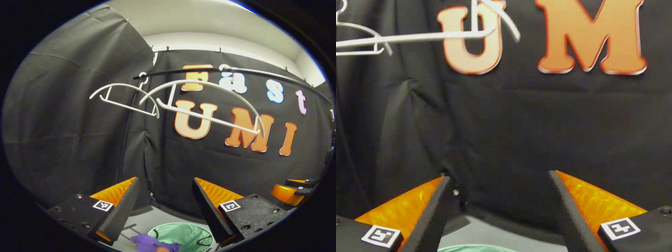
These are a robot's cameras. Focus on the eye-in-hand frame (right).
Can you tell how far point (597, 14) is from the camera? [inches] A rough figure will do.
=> 23in.
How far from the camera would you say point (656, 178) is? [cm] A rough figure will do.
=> 66cm.
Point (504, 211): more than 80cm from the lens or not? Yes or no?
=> Yes.
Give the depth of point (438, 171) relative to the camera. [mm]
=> 1174mm.
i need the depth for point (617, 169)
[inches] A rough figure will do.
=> 29in.
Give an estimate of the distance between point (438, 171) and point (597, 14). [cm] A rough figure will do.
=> 116cm.
